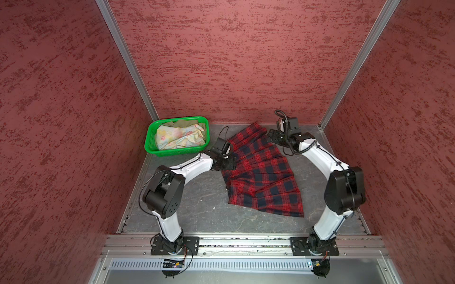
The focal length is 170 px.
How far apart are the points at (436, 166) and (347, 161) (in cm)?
45.2
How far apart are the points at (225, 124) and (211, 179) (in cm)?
46.2
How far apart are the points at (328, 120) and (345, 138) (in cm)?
22.2
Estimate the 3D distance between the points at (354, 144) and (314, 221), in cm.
48.3
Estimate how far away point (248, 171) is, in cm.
97.7
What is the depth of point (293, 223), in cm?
82.2
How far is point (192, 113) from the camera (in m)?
1.201
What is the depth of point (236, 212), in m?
0.850
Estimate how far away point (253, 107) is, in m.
1.159
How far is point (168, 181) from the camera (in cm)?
53.4
